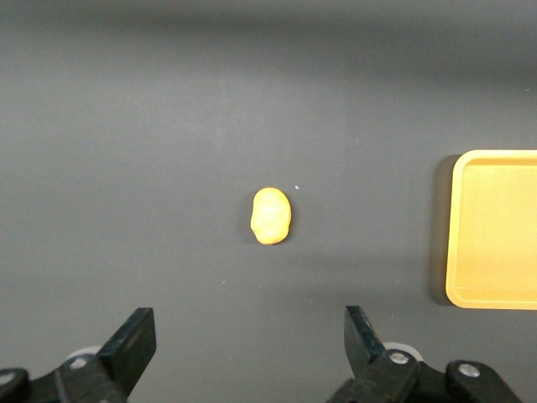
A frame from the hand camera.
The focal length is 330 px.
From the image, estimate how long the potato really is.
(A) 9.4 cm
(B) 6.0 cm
(A) 9.4 cm

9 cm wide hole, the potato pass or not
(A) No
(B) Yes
(B) Yes

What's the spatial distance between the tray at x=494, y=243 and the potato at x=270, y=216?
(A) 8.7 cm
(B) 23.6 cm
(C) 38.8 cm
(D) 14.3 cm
(C) 38.8 cm

